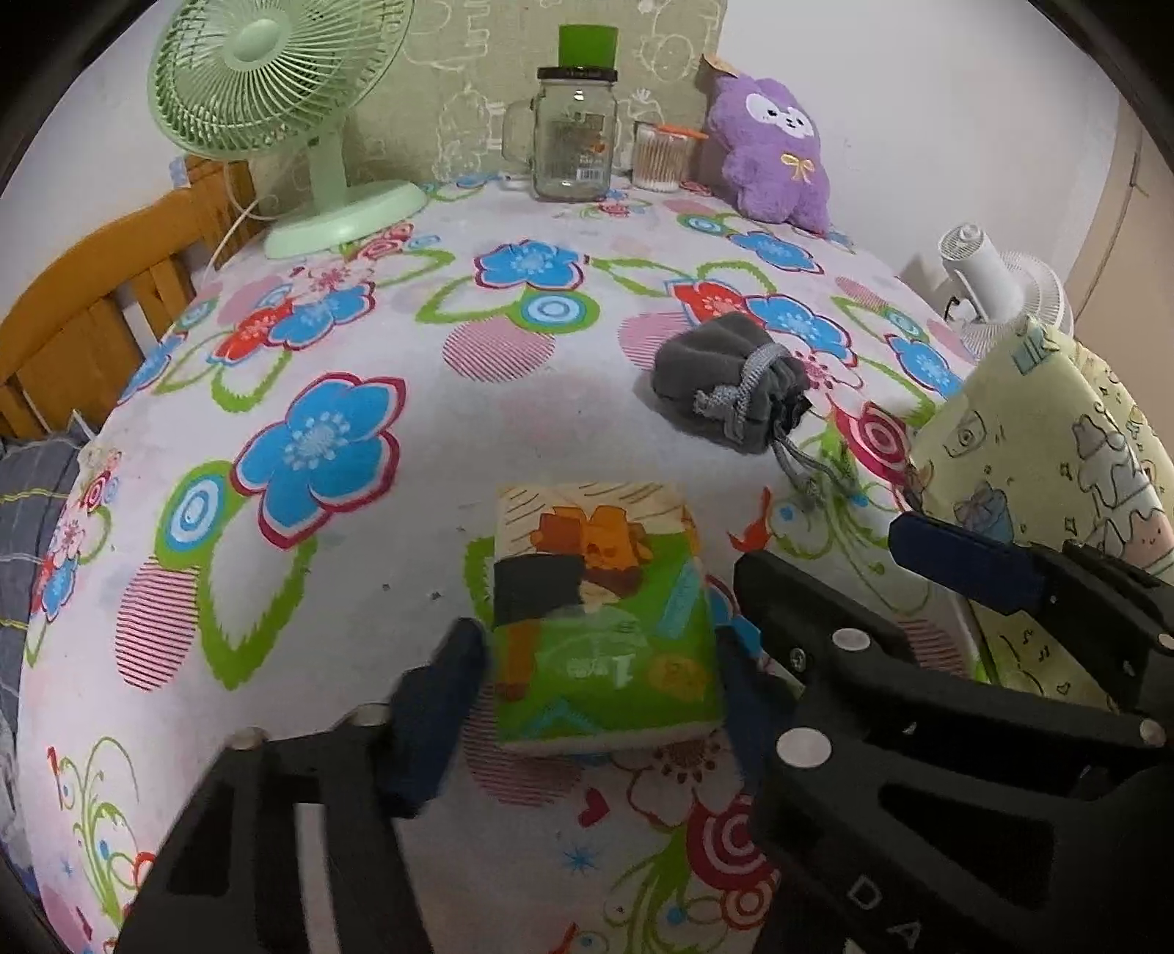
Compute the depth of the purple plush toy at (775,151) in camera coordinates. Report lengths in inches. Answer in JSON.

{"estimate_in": 12.9}

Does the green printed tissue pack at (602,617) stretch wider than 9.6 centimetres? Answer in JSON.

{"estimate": false}

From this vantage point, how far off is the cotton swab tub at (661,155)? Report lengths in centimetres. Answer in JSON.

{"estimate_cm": 36.5}

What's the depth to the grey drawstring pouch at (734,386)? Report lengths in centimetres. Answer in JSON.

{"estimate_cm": 15.0}

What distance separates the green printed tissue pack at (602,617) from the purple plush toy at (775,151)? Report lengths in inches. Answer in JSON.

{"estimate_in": 19.4}

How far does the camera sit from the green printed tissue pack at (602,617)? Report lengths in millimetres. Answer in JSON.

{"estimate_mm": 107}

